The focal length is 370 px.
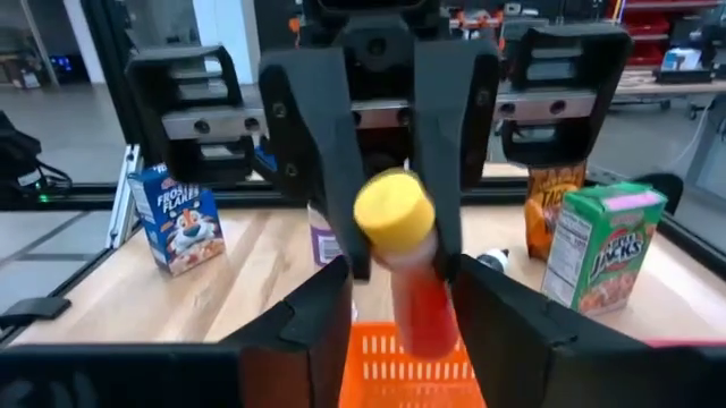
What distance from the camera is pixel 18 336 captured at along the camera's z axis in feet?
1.156

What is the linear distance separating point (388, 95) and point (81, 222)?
274.0cm

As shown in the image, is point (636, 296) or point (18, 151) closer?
point (636, 296)

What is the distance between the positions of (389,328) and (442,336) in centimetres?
17.0

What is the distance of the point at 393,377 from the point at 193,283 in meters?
0.257

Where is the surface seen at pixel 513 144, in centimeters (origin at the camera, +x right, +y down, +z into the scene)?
(6.9, -2.9, 17.2)

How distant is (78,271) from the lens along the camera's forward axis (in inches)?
17.38

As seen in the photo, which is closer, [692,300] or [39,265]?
[692,300]

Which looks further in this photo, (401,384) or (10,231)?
(10,231)

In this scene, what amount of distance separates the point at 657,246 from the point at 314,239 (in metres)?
0.425

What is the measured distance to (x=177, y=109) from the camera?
0.494 feet

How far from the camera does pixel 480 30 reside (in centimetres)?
186.6

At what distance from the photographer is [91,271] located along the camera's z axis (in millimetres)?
443

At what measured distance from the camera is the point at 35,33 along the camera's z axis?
4.309 metres

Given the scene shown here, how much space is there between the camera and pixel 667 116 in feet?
12.872

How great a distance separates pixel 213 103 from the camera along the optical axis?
15.2cm

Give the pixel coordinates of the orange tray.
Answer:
[397,357]

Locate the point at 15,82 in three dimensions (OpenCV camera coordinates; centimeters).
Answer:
(-416.0, -147.5, 432.3)
